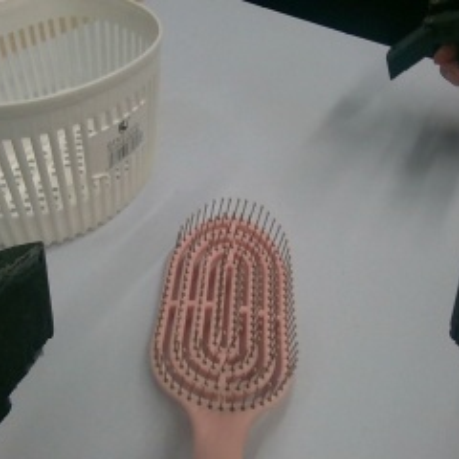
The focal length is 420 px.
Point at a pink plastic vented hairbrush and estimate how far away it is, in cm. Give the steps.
Position in the image: (224, 339)
Edge pixels: (155, 328), (295, 328)
Span in the image = 295 - 155 = 140 px
Actual span ~ 7.6 cm
Distance from the camera = focal length * actual span / span in the image = 420 * 7.6 / 140 = 22.8 cm
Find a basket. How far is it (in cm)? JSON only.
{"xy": [10, 85], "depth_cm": 28.0}
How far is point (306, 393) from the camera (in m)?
0.208
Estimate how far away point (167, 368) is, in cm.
19.6
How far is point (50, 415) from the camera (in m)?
0.189
